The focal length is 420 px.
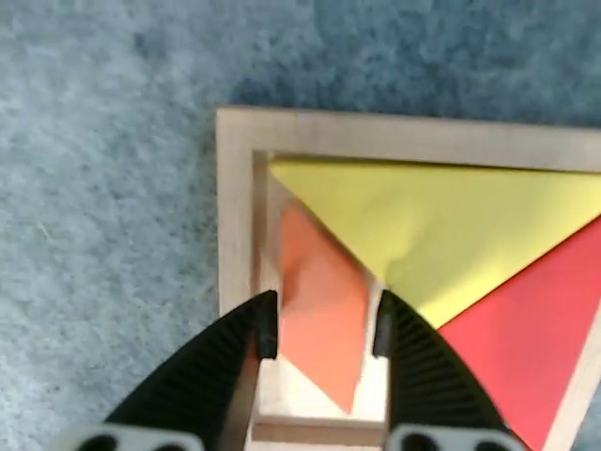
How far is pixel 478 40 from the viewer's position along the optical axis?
0.340ft

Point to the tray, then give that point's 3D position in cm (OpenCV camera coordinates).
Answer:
[236, 208], at (-2.0, -0.5, 11.3)

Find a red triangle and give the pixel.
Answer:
(526, 324)

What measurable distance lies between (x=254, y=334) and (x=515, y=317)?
75 mm

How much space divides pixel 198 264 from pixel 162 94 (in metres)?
0.050

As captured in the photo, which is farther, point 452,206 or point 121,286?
point 121,286

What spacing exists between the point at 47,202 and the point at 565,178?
0.140 meters

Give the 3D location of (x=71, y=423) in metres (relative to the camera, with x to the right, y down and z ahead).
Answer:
(-0.087, 0.072, 0.155)

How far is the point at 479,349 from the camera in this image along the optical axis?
128mm

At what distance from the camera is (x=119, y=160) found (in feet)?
0.380

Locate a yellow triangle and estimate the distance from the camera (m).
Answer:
(423,216), 0.111 m

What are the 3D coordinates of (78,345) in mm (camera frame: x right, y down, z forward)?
(-77, 40, 141)

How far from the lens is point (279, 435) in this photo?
0.481 feet

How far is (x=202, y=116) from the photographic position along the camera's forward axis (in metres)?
0.111

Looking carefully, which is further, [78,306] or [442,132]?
[78,306]

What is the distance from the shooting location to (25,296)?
13.4 cm

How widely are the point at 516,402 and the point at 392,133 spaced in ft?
0.318

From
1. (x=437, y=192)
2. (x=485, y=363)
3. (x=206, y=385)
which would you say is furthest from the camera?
(x=485, y=363)

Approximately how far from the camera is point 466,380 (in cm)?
8.8

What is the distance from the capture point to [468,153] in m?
0.106
